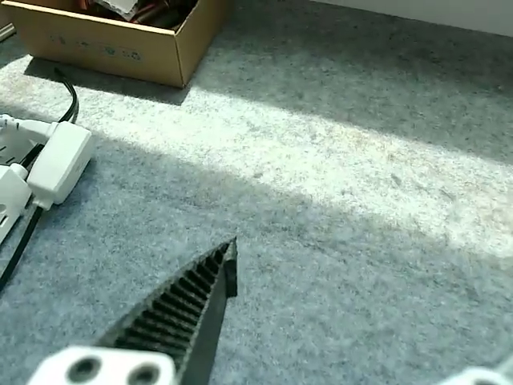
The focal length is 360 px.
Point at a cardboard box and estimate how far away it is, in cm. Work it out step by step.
Position in the image: (113, 44)
Endpoints: (24, 43), (208, 43)
Apparent span = 208 - 24 = 184 px
Actual span ≈ 15.7 cm
Distance from the camera = focal length * actual span / apparent span = 360 * 15.7 / 184 = 30.7 cm
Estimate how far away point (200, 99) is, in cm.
29.8
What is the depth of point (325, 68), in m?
0.33
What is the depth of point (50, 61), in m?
0.32
